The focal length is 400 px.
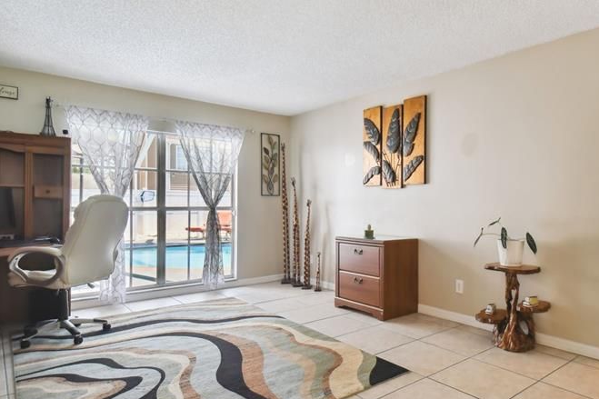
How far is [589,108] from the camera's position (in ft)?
8.72

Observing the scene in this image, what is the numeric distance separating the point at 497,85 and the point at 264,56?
2036 millimetres

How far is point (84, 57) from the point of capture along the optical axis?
3.90m

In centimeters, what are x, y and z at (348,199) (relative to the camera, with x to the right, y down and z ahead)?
(64, 0, 499)

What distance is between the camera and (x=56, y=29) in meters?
3.31

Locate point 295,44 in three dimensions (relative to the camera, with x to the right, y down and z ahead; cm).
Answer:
(0, -124, 332)

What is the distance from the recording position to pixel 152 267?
5151 mm

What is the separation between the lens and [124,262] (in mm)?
4701

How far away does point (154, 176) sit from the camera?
17.0 ft

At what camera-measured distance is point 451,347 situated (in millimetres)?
2961

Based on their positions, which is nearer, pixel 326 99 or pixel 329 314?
pixel 329 314

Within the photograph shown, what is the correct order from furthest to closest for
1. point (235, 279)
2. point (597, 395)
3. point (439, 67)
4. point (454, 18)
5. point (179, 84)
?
1. point (235, 279)
2. point (179, 84)
3. point (439, 67)
4. point (454, 18)
5. point (597, 395)

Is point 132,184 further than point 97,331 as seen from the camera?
Yes

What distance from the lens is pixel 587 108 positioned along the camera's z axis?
2.67 metres

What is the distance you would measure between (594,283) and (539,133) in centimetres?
121

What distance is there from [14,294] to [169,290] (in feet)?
4.91

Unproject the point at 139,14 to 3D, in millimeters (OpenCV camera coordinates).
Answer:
(-1043, -1246, 2954)

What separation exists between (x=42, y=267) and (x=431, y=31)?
4130 mm

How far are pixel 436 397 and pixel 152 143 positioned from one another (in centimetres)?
431

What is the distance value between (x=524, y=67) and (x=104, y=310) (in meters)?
4.63

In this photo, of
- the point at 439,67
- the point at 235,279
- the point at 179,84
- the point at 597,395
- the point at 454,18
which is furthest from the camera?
the point at 235,279

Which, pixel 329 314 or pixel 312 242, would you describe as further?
pixel 312 242

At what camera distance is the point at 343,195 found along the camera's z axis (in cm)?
508
